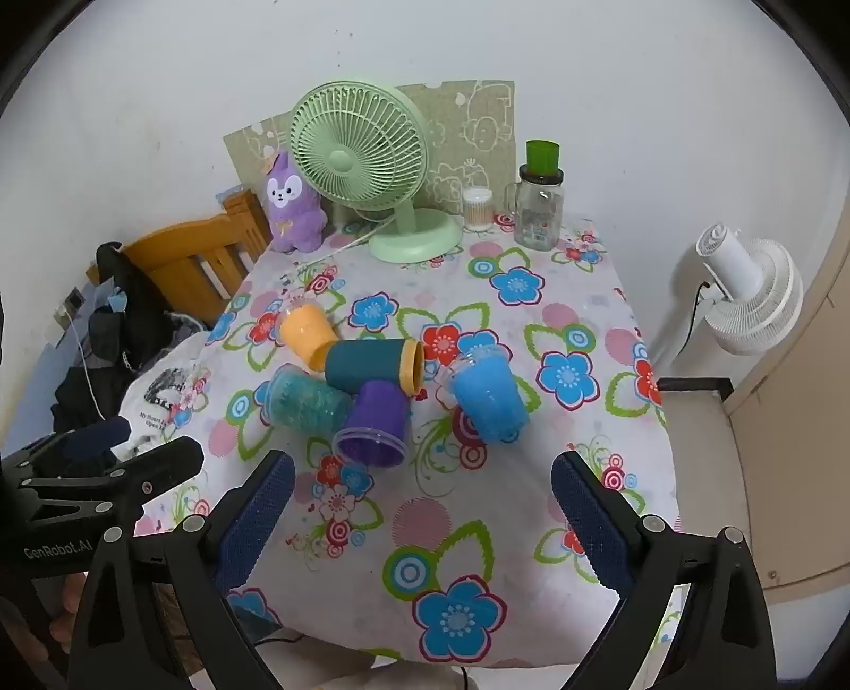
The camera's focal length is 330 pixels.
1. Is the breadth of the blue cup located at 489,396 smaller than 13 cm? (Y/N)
Y
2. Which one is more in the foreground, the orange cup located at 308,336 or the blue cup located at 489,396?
the blue cup
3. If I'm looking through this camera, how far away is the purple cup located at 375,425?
about 29.1 cm
